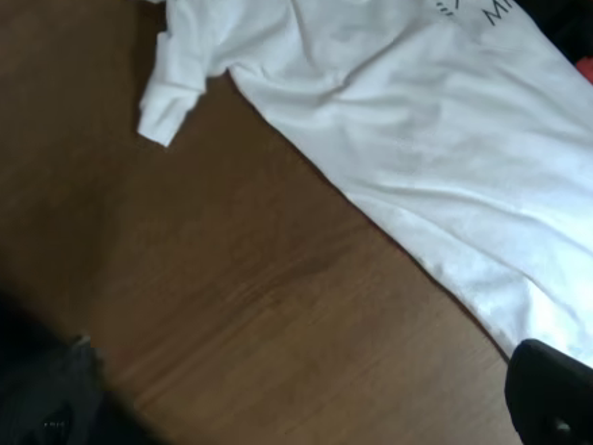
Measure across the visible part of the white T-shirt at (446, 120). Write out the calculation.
Physical span ≈ 18.4 cm
Opposite edges: (383, 227), (516, 4)
Apparent span = sqrt((516 - 383)^2 + (227 - 4)^2) = 260 px
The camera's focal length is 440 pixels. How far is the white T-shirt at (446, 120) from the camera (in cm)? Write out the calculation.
Distance = focal length * physical span / apparent span = 440 * 18.4 / 260 = 31.1 cm
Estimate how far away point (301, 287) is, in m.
0.311
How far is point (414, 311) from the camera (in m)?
0.307
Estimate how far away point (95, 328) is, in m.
0.309
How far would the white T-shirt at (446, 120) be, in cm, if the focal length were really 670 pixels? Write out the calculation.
Distance = focal length * physical span / apparent span = 670 * 18.4 / 260 = 47.4 cm
